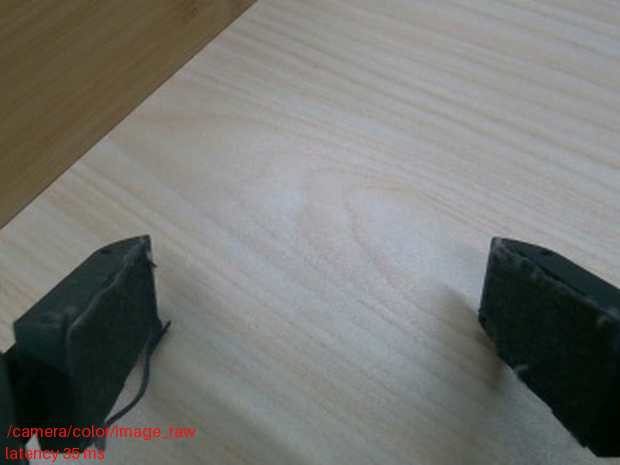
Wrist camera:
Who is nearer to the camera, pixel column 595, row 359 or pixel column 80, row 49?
Pixel column 595, row 359 is nearer.
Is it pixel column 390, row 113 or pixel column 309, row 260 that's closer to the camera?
Pixel column 309, row 260 is in front.
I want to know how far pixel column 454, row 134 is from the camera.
I'd estimate 13.5 cm.
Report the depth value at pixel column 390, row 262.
I'd say 11.3 cm.
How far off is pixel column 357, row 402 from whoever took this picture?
Around 9.5 cm.
